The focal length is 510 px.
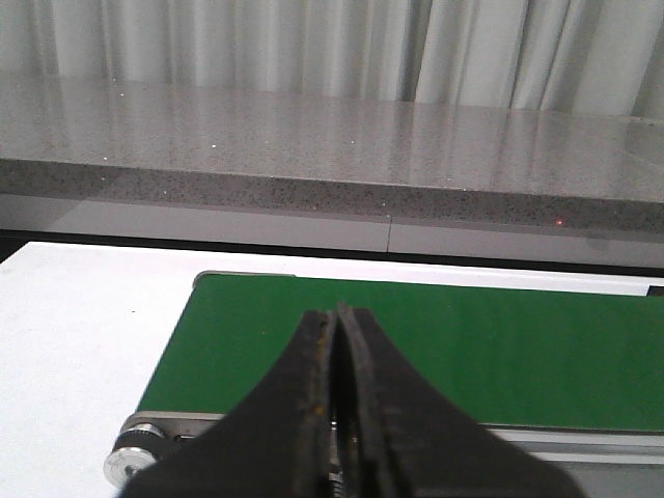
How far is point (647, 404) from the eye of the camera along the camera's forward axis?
299 mm

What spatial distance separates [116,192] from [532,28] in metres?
0.912

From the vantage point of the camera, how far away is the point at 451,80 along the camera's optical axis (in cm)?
113.6

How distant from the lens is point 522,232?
0.600 metres

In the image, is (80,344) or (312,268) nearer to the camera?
(80,344)

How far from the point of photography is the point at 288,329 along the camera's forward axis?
345 millimetres

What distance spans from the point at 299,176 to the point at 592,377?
35.7cm

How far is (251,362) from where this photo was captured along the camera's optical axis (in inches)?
12.18

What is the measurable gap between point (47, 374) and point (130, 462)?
19.2 centimetres

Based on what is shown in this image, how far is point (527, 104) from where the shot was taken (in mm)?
1135

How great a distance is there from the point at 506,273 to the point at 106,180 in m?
0.469

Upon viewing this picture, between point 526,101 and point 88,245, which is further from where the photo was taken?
point 526,101

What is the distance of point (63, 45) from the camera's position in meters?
1.058

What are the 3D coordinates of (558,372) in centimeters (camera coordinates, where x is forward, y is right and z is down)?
(32.0, 14.0, 9.0)

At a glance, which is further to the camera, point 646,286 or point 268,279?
point 646,286

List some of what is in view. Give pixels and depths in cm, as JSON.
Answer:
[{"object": "green conveyor belt", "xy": [415, 348], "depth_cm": 33.4}]

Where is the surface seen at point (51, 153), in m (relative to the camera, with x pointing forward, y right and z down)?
(0.590, -0.322, -0.086)

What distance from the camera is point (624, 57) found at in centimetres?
113.0
